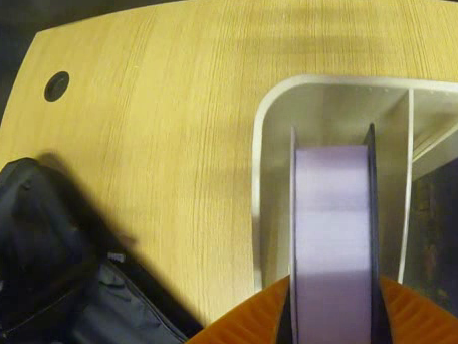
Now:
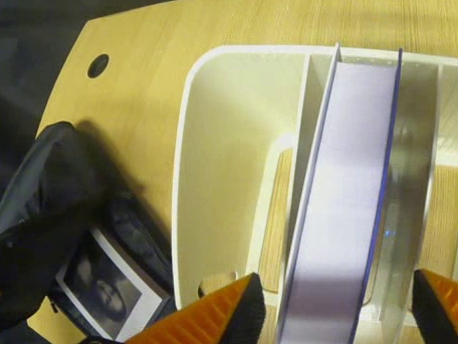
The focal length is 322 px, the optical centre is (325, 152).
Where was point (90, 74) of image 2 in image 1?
[48, 97]
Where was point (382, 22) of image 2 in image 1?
[387, 36]
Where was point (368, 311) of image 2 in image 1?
hidden
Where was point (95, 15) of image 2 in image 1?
[47, 25]
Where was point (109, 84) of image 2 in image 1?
[74, 109]
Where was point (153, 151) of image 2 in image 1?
[145, 188]
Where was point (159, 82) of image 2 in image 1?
[138, 106]
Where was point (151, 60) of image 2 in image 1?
[122, 79]
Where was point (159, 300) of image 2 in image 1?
out of view
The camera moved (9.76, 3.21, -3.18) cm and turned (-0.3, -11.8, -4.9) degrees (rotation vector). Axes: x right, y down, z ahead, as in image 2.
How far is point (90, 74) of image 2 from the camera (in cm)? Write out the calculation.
Same point in image 1: (48, 97)
Lens distortion: too large to triangulate
Depth by eye ≈ 48.5 cm
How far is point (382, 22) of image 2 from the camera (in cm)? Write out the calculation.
Same point in image 1: (387, 36)
Lens distortion: too large to triangulate
Depth by eye ≈ 39.4 cm
